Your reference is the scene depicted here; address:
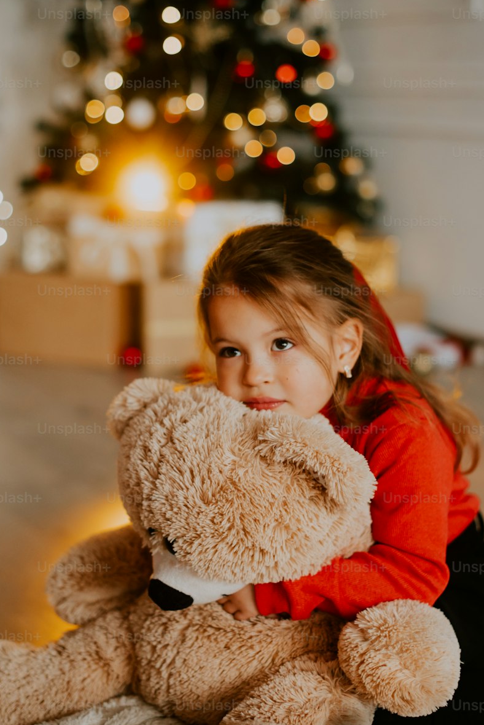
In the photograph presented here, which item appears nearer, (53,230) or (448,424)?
(448,424)

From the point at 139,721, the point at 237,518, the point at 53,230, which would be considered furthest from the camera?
the point at 53,230

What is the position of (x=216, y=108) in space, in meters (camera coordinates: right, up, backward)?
(-0.09, 0.89, -3.13)

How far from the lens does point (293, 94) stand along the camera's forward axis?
10.4 ft

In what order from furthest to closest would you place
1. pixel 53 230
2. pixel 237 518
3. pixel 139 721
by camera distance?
pixel 53 230 → pixel 139 721 → pixel 237 518

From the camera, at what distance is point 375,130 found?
335 centimetres

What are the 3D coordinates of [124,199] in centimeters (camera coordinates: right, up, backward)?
(-39, 54, -297)

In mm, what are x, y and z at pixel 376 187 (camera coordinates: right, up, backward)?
(514, 671, -3409)

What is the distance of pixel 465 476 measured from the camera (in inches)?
78.4

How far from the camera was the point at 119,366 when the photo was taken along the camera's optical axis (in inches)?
112

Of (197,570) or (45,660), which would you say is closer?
(197,570)

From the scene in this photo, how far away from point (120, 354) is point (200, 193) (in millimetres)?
619

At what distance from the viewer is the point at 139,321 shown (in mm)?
2909

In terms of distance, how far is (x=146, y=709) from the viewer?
39.6 inches

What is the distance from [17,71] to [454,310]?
202 cm

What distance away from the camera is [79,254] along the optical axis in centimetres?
285

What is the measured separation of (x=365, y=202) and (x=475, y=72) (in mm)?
586

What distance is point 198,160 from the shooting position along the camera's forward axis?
319 centimetres

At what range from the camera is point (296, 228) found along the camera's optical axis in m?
1.09

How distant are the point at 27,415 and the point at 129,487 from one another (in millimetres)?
1546

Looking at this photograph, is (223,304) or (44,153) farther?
(44,153)

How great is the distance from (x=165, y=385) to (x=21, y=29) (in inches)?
121

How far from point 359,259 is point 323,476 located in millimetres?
707
